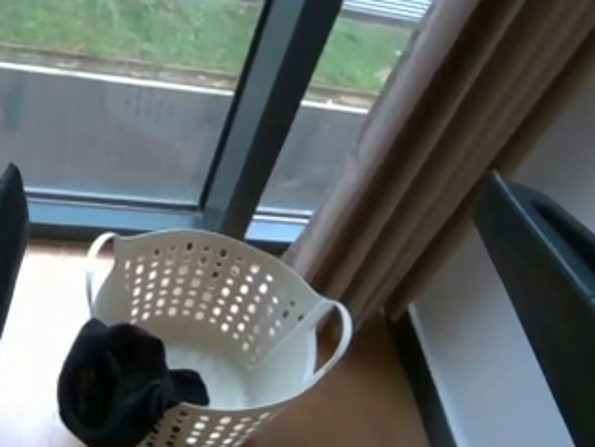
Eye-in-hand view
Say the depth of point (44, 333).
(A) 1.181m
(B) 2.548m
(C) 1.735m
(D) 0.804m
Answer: (A) 1.181m
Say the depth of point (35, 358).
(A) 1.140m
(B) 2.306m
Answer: (A) 1.140m
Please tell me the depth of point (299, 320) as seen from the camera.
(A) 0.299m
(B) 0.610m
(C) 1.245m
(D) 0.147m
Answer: (C) 1.245m
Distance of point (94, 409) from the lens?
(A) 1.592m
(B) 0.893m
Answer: (B) 0.893m
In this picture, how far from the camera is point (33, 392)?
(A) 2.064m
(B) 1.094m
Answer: (B) 1.094m
